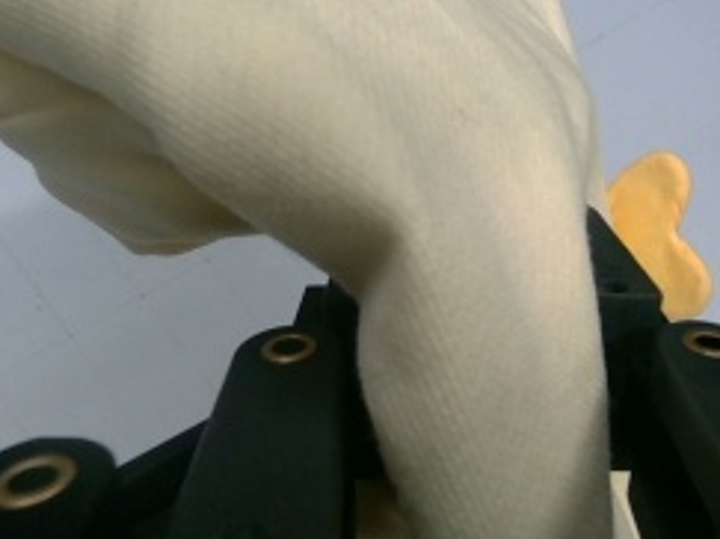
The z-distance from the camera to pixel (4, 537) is 5.5 centimetres.
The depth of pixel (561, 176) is 8.5 centimetres.
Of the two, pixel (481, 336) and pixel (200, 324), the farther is pixel (200, 324).
